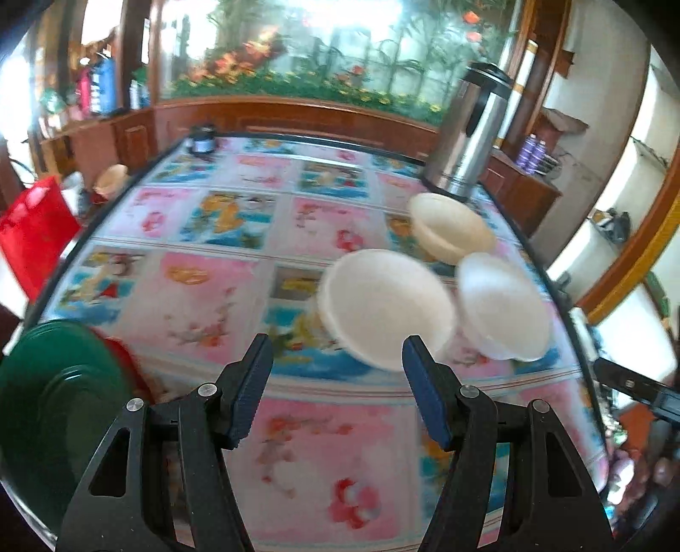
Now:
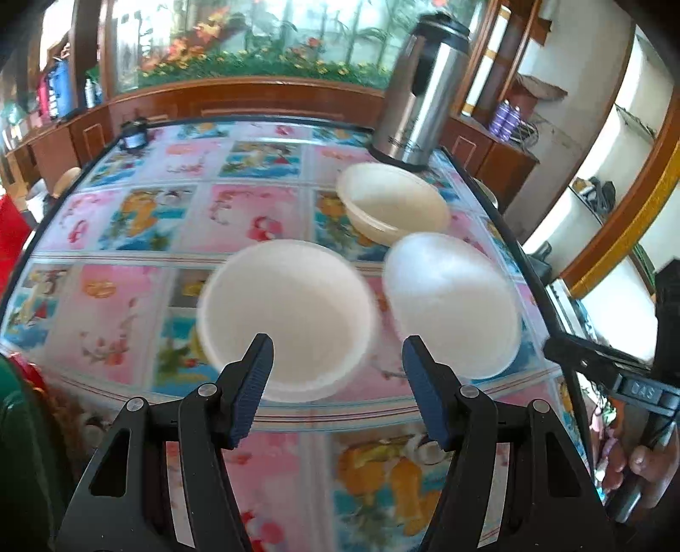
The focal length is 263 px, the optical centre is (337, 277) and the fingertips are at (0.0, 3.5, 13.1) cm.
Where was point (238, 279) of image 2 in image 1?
[351, 279]
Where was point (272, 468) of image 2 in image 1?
[371, 437]
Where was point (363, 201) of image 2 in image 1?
[433, 225]
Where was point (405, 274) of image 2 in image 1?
[471, 286]
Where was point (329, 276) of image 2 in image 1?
[421, 283]
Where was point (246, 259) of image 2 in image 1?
[354, 263]
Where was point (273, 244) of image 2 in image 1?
[374, 253]
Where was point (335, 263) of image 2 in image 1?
[425, 273]
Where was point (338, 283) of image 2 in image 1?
[427, 289]
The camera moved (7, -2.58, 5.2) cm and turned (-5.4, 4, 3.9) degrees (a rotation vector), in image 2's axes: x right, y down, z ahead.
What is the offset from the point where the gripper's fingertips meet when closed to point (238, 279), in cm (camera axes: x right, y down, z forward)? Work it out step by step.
Same point in image 1: (351, 279)
Lens distortion: small
Without the rotation = (351, 279) rotated by (5.4, -4, -3.9) degrees = (332, 254)
Parallax in x = 332 - 238 = 94 px
Pixels from centre = 332 - 337 = -5 px
Depth = (focal length * move right - pixels from centre * move ahead) / parallax = (263 * 7 - (-5) * 5.2) / 94 = (1841 - (-26)) / 94 = 1867 / 94 = 19.9 cm
Right of the camera ~ -7.9 cm
Down from the camera ~ 0.1 cm
From the fingertips = (right, down, depth) - fingertips = (-7.9, 0.1, 19.9) - (0.0, 3.5, 13.1) = (-7.9, -3.4, 6.8) cm
Would closing now pinch that exact spot? no
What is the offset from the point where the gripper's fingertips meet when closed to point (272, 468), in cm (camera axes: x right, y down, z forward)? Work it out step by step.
Same point in image 1: (371, 437)
Lens distortion: too large to triangulate
Depth by eye ~ 14.9 cm
Right of the camera ~ -4.7 cm
Down from the camera ~ 13.8 cm
From the fingertips = (right, down, depth) - fingertips = (-4.7, 13.8, 14.9) - (0.0, 3.5, 13.1) = (-4.7, 10.3, 1.8) cm
Would closing now pinch that exact spot? no
